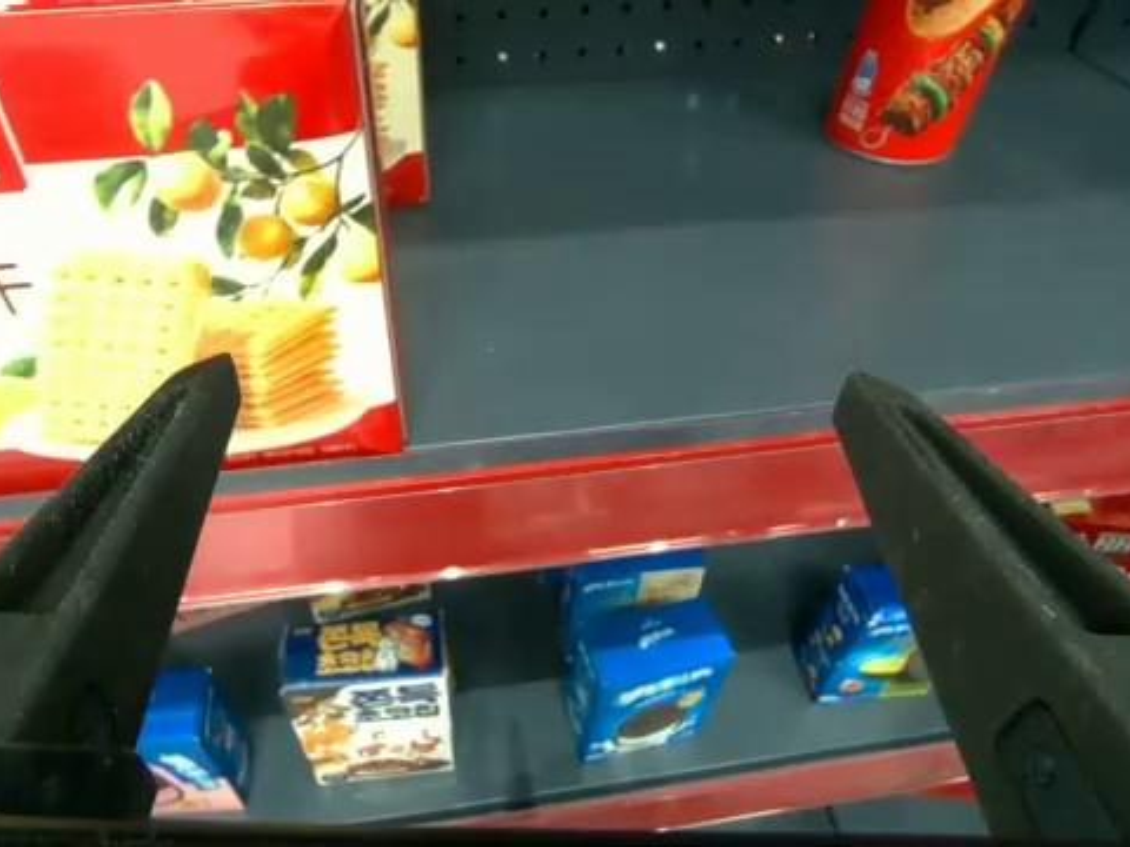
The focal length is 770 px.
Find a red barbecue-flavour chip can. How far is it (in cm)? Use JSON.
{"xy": [928, 45], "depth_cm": 35.8}
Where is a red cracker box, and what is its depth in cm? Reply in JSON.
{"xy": [48, 184], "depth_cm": 18.0}
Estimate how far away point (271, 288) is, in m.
0.205
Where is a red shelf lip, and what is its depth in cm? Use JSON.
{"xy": [526, 516], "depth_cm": 27.6}
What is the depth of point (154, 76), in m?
0.168
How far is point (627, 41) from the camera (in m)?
0.460
